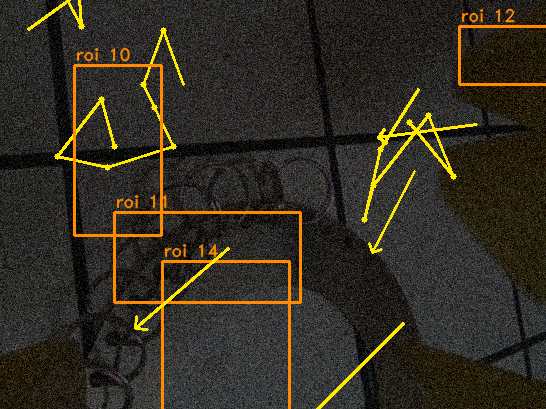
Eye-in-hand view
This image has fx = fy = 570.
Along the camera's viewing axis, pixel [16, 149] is 149 millimeters out.
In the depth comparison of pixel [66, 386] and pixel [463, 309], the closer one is pixel [66, 386].
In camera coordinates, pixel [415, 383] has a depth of 82 millimeters.
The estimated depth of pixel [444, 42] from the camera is 262 millimeters.
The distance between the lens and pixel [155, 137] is 174 millimeters.
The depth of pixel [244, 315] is 188 millimeters.
